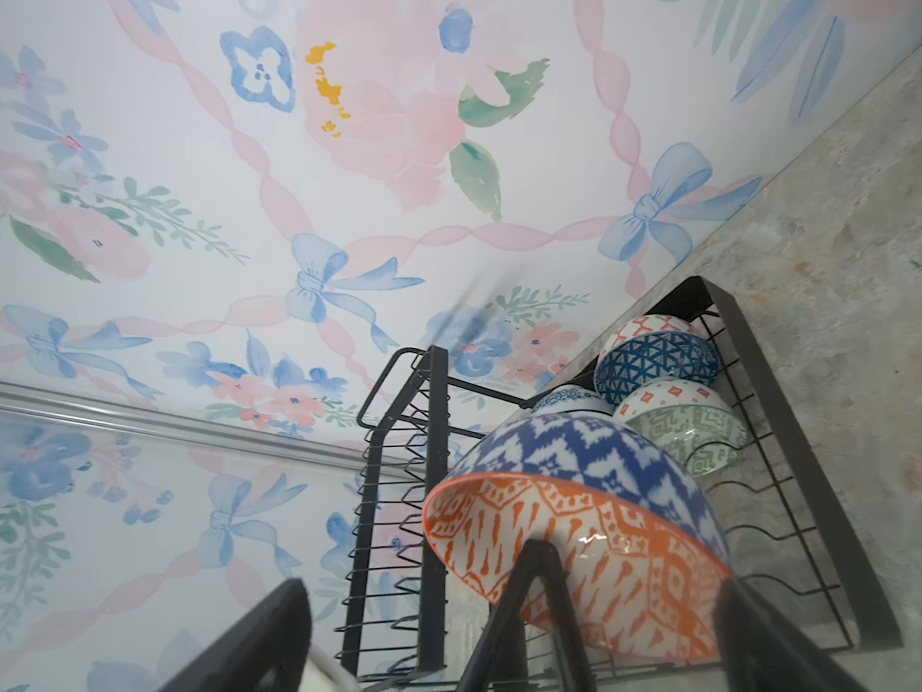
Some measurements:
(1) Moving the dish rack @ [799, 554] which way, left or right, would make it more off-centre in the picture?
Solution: Right.
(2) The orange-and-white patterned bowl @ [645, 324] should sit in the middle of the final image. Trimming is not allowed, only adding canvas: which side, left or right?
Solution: Right.
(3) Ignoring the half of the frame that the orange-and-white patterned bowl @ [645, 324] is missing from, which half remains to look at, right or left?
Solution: Right.
